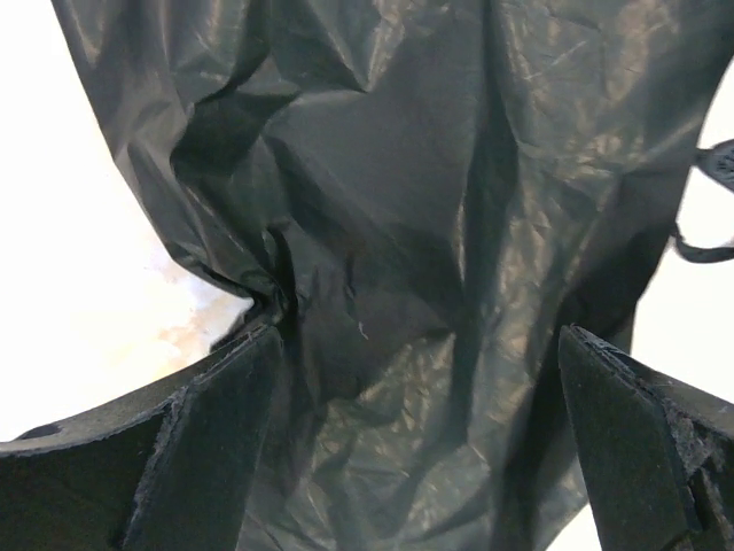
Q: What's the distance to the black wrapping sheet at [404, 161] from the camera position? Round it. Reply in plain English.
A: 17 centimeters.
